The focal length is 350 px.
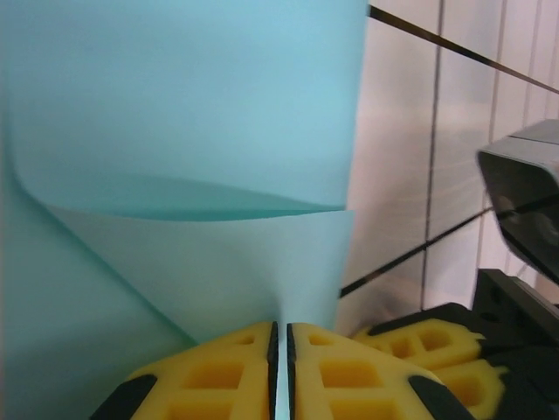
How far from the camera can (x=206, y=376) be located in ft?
0.235

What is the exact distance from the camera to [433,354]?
0.115 metres

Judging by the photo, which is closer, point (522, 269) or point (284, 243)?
point (284, 243)

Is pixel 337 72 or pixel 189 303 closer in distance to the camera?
pixel 189 303

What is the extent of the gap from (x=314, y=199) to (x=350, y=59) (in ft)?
0.160

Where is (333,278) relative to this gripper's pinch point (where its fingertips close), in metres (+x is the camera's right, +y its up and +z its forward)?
(0.018, 0.011, 0.028)

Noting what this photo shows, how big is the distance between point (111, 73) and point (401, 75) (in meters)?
0.115

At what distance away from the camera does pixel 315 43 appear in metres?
0.102

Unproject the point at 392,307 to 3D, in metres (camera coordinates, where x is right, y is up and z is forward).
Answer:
(0.055, -0.045, 0.164)

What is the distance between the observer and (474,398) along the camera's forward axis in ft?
0.335

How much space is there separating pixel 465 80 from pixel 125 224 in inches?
7.80

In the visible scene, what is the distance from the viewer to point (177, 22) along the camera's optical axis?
2.83 inches

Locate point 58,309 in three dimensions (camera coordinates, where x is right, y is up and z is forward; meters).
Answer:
(-0.041, -0.018, 0.064)

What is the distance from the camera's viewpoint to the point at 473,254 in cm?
24.8

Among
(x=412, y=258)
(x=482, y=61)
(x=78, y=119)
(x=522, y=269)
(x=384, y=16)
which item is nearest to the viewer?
(x=78, y=119)

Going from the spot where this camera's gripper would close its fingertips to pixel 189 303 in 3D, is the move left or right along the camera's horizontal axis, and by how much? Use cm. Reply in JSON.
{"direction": "left", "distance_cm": 2.2}

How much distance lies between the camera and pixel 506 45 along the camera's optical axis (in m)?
0.236

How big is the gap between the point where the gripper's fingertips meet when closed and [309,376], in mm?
30

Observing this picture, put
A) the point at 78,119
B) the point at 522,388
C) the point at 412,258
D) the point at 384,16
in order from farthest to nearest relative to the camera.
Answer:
the point at 412,258 → the point at 384,16 → the point at 522,388 → the point at 78,119

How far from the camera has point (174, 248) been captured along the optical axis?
0.251ft

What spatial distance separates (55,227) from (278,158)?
0.057 metres

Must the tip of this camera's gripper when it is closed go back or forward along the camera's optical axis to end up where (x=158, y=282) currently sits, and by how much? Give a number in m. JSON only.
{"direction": "back", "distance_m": 0.019}

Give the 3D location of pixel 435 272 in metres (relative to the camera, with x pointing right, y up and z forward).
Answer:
(0.091, -0.035, 0.198)

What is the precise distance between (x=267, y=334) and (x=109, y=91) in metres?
0.062

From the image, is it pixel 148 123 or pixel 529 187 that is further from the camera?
pixel 529 187

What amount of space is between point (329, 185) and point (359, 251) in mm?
34

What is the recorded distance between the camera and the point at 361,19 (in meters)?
0.116
